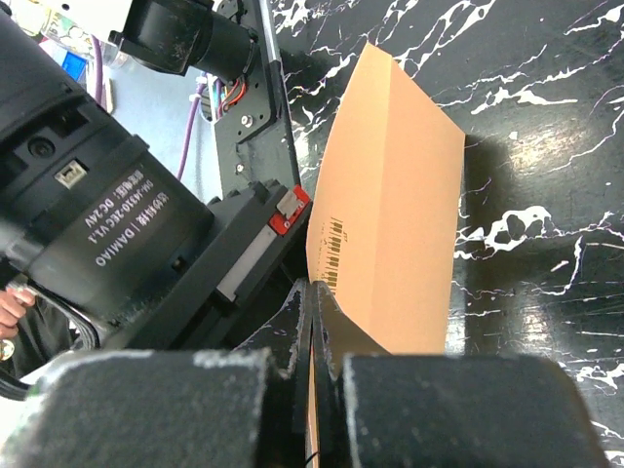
Compute the depth of the envelope @ (400, 215) in camera coordinates. I need it in inches.
7.9 inches
Taking pixel (180, 303) as the closer one, how much farther is pixel (311, 121)? I need it in inches.
10.7 inches
How far do you reckon pixel (486, 194) is from the envelope @ (400, 215)? I need it in inches.
4.1 inches
How far from the camera would you say pixel (486, 194) is? I need it in inches.
10.5 inches
Is pixel (577, 360) out past 5 inches from the camera? Write 1 for yes and 0 for no.
1
Straight-line distance, pixel (593, 67) to pixel (577, 360)? I need it in inches.
7.0 inches
How far is pixel (593, 67) from me, looking through this camera? I need it in inches.
9.0 inches
